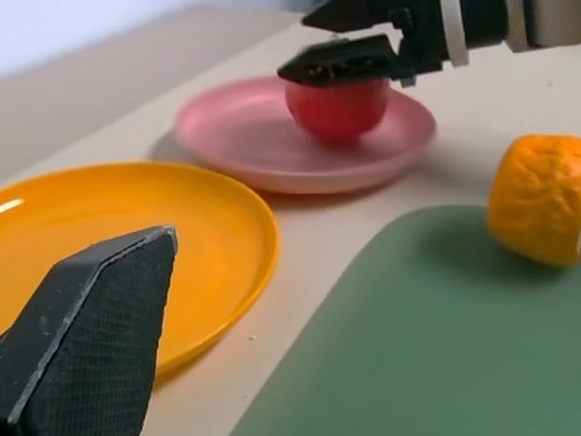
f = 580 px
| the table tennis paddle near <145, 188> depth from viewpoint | Not in frame |
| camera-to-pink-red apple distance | 40 cm |
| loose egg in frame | No |
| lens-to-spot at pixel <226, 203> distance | 35 cm |
